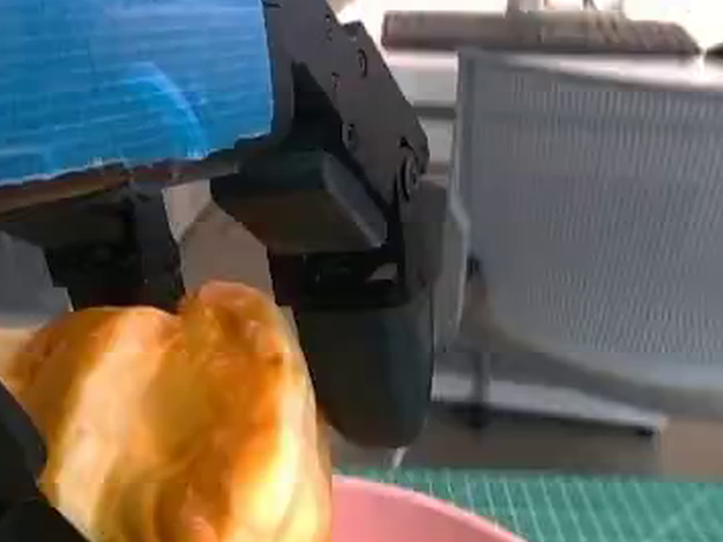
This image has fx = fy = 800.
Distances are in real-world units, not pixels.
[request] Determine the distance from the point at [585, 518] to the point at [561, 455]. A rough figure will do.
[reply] Straight line: 124 cm.
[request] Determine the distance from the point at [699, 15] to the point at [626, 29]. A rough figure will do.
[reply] Straight line: 20 cm.
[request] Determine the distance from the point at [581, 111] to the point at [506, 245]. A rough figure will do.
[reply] Straight line: 20 cm.
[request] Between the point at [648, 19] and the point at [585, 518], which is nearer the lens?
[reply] Pretty sure it's the point at [585, 518].
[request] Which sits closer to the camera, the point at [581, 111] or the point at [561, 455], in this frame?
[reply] The closer one is the point at [581, 111].
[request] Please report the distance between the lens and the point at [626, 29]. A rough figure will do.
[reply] The point at [626, 29] sits about 120 cm away.
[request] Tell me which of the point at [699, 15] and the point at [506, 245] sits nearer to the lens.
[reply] It's the point at [506, 245].
